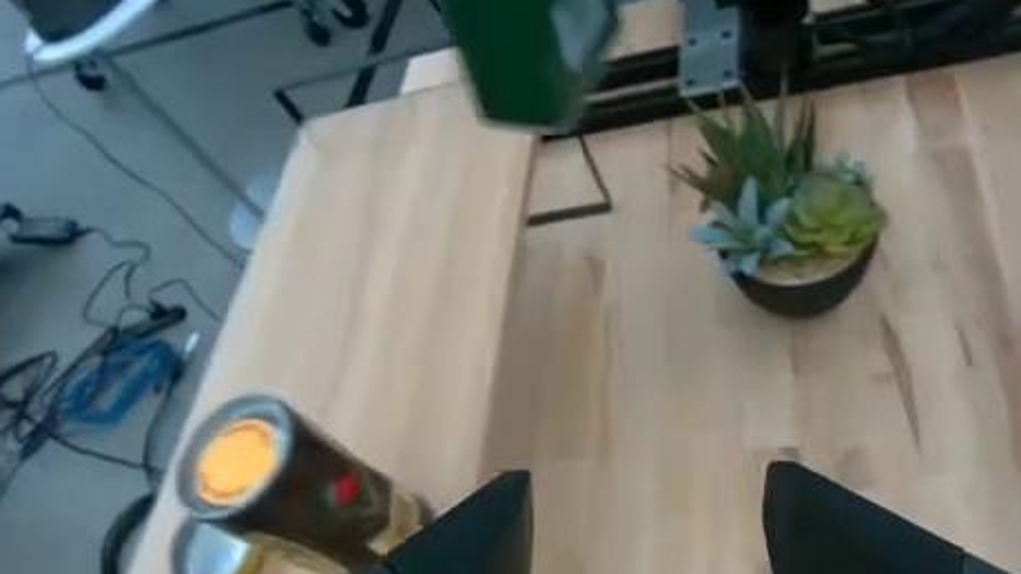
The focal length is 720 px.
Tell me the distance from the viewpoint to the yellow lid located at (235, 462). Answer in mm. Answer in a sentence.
The depth of the yellow lid located at (235, 462) is 246 millimetres.
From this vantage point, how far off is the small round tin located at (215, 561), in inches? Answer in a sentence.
The small round tin located at (215, 561) is at a depth of 14 inches.
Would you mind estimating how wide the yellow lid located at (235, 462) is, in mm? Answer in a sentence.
The physical width of the yellow lid located at (235, 462) comes out to 33 millimetres.
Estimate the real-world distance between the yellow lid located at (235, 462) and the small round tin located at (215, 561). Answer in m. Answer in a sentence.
The yellow lid located at (235, 462) and the small round tin located at (215, 561) sit about 0.13 metres from each other.
